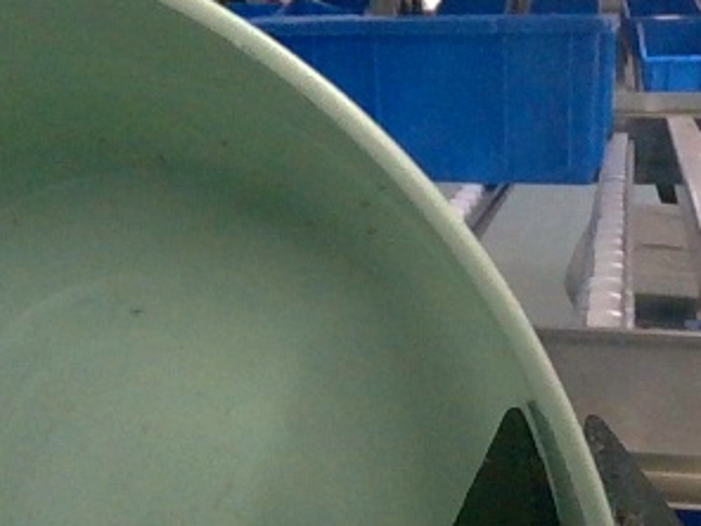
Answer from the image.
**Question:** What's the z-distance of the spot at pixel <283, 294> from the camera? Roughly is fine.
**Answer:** 11 centimeters

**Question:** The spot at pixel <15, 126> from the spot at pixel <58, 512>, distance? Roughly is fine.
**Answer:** 5 centimeters

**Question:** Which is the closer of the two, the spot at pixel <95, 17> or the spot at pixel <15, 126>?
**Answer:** the spot at pixel <95, 17>

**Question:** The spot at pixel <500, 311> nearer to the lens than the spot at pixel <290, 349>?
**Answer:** yes

